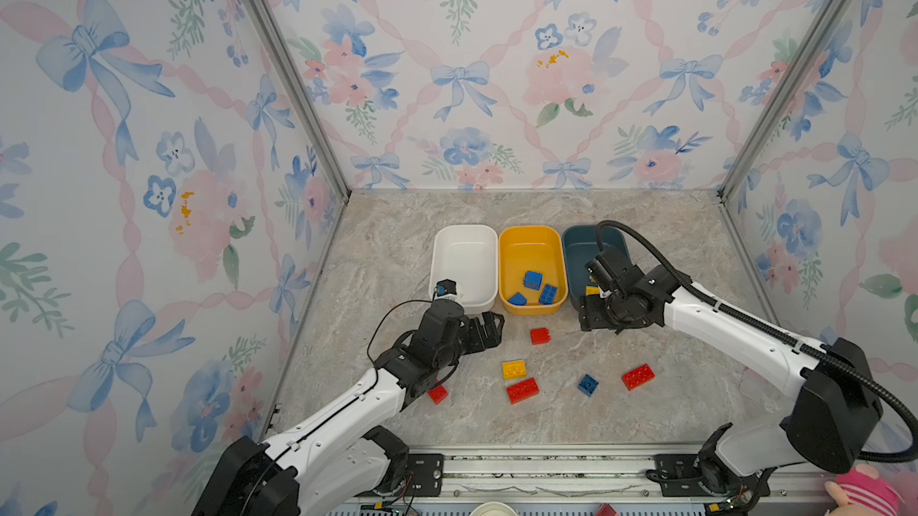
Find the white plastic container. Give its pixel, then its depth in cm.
(467, 254), 109.3 cm
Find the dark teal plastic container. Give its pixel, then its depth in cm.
(582, 243), 109.4 cm
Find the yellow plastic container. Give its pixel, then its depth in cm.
(541, 249), 108.1 cm
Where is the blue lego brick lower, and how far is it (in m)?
(533, 280), 1.012 m
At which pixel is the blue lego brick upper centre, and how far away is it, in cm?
(549, 293), 98.6 cm
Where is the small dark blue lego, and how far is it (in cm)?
(588, 385), 84.7 cm
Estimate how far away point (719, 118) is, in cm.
106.8
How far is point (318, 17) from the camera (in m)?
0.87
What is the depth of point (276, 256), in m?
0.92
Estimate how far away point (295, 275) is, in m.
1.00
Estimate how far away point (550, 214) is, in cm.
118.0
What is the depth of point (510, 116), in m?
1.07
